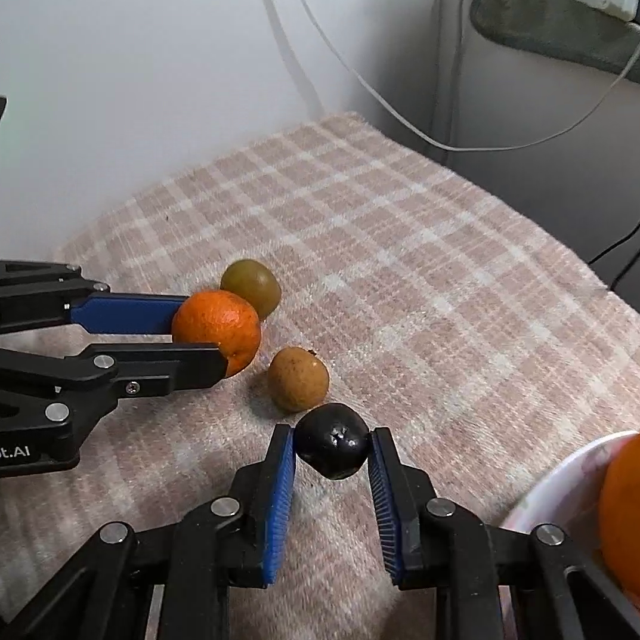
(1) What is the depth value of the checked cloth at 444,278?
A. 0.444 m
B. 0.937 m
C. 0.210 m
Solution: C
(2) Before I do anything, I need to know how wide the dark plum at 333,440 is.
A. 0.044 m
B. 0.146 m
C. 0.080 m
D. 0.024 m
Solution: D
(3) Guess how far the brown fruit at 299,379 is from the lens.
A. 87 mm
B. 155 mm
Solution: B
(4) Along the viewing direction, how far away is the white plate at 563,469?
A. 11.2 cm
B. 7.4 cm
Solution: A
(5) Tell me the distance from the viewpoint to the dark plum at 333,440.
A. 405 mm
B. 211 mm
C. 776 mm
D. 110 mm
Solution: D
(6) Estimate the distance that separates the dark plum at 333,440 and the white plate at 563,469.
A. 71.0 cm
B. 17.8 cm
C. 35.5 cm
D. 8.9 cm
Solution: D
